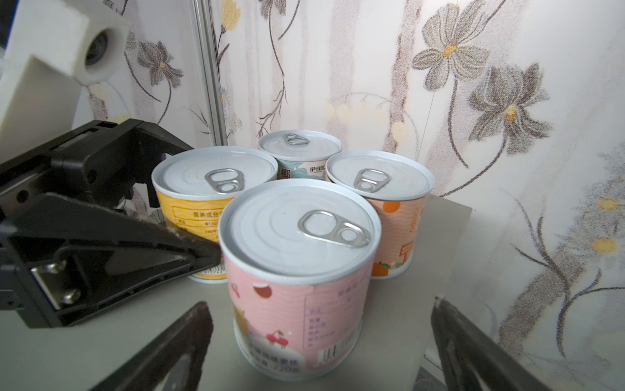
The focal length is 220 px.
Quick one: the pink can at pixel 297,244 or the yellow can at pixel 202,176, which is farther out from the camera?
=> The yellow can.
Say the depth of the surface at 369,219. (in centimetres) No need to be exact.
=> ~11 centimetres.
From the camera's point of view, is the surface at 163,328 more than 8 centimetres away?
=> Yes.
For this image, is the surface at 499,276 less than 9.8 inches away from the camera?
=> No.
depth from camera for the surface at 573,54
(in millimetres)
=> ~222 millimetres.
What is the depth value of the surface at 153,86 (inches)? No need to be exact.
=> ~23 inches.
